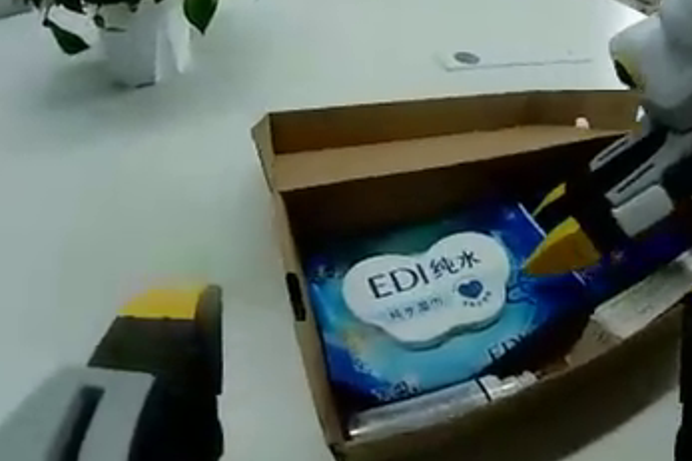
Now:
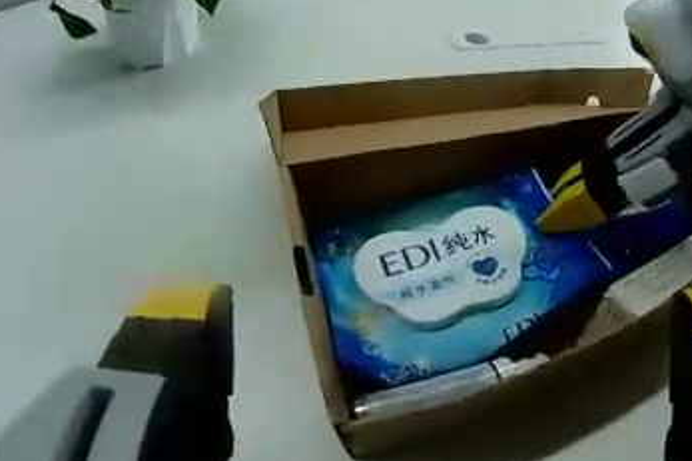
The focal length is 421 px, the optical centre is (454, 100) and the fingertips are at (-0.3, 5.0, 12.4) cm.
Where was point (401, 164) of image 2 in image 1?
[390, 189]
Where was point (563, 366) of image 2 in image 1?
[551, 386]
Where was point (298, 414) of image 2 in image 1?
[290, 427]
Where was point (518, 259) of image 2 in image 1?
[503, 282]
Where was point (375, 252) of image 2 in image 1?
[364, 274]
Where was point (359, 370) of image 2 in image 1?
[351, 387]
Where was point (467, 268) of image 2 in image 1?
[454, 291]
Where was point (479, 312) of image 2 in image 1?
[465, 333]
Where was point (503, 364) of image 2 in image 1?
[491, 383]
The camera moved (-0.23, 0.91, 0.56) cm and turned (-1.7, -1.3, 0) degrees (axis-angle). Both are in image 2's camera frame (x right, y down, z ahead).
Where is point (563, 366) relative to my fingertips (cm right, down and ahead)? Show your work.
Match in image 1: (551, 386)
Lens distortion: too large to triangulate
Depth ≈ 16.0 cm
Right of the camera ≈ 5.0 cm
Down from the camera ≈ 12.1 cm
From the fingertips = (right, down, depth) − fingertips = (5.0, 12.1, 16.0) − (-0.3, 5.0, 12.4) = (5.3, 7.1, 3.6) cm
Between the fingers? no
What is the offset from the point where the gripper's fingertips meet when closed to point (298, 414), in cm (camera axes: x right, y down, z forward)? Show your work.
Match in image 1: (290, 427)
Lens distortion: too large to triangulate
Depth ≈ 17.8 cm
Right of the camera ≈ -8.9 cm
Down from the camera ≈ 17.8 cm
From the fingertips = (right, down, depth) − fingertips = (-8.9, 17.8, 17.8) − (-0.3, 5.0, 12.4) = (-8.6, 12.8, 5.4) cm
Between the fingers? no
